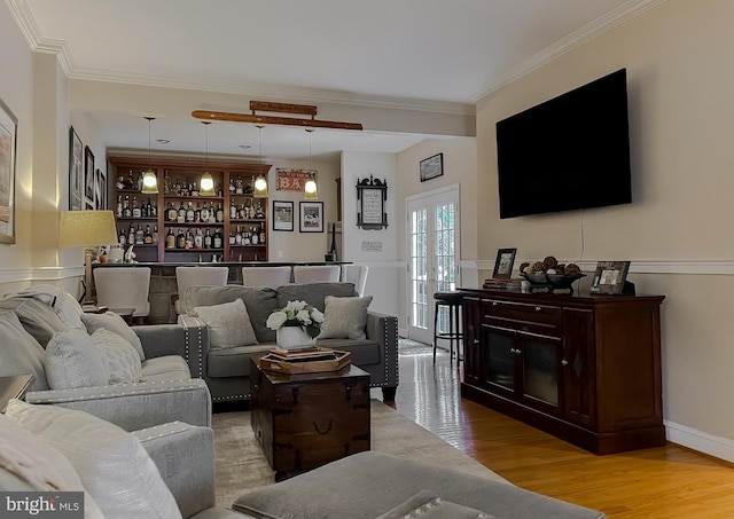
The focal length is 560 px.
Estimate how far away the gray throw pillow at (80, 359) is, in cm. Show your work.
Opposite edges: (44, 366), (105, 366)
True size ≈ 23.4 cm
Size in the image = 105 - 44 = 61 px
Depth = focal length * true size / size in the image = 560 * 23.4 / 61 = 214.8 cm
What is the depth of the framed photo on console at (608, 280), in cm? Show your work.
Opposite edges: (590, 293), (630, 262)
True size ≈ 32.5 cm
Size in the image = sqrt((630 - 590)^2 + (293 - 262)^2) = 51 px
Depth = focal length * true size / size in the image = 560 * 32.5 / 51 = 356.9 cm
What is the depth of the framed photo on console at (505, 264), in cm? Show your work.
Opposite edges: (507, 248), (501, 280)
True size ≈ 28.3 cm
Size in the image = sqrt((507 - 501)^2 + (280 - 248)^2) = 33 px
Depth = focal length * true size / size in the image = 560 * 28.3 / 33 = 480.2 cm
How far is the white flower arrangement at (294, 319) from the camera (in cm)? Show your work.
Opposite edges: (267, 317), (321, 327)
True size ≈ 33.3 cm
Size in the image = sqrt((321 - 267)^2 + (327 - 317)^2) = 55 px
Depth = focal length * true size / size in the image = 560 * 33.3 / 55 = 339.1 cm
